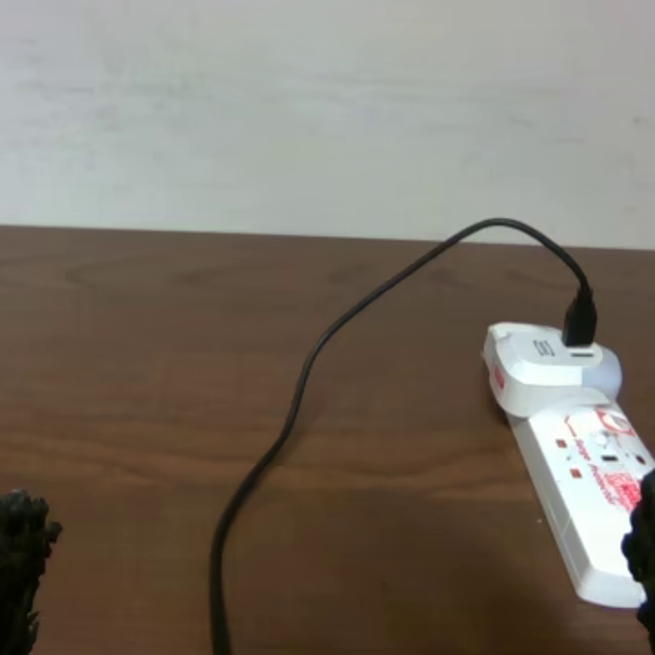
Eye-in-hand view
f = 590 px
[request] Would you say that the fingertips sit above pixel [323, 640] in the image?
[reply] Yes.
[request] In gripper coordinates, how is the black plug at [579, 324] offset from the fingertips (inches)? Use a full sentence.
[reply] Measured from the fingertips in the gripper's frame, the black plug at [579, 324] lies 5.7 inches to the right, 2.7 inches down and 9.2 inches forward.
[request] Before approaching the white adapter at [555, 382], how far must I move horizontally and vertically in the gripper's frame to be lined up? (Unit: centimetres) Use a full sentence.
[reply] The in-plane displacement from the gripper axis to the white adapter at [555, 382] amounts to 12.9 centimetres to the right and 9.5 centimetres down.
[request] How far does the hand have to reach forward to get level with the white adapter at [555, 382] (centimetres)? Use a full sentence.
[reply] Depth-wise, along the approach, the white adapter at [555, 382] lies in front of the fingers by 21.5 centimetres.
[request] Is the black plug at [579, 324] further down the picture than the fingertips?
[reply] No.
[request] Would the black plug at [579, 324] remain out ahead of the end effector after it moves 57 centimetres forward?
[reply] No
